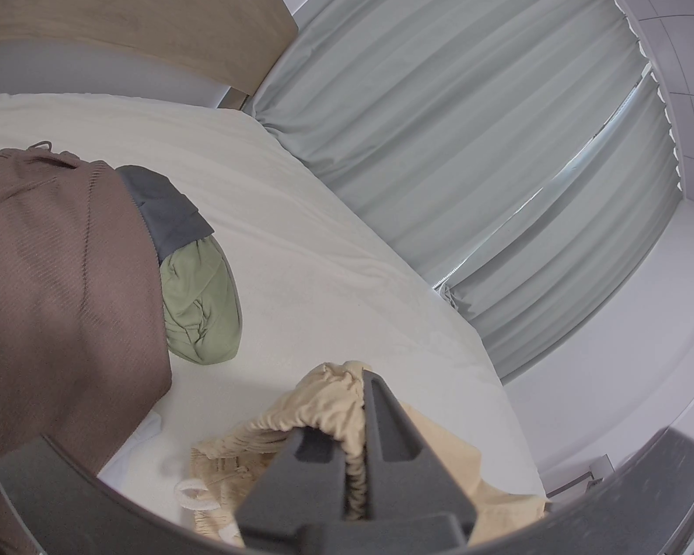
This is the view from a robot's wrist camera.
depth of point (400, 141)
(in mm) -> 940 millimetres.
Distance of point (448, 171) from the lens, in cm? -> 97.4 centimetres.
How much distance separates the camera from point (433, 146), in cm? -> 92.3 centimetres.
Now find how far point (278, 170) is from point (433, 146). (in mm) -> 726 millimetres.
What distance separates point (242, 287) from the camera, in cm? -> 29.8 centimetres.
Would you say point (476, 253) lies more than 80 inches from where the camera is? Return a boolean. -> False
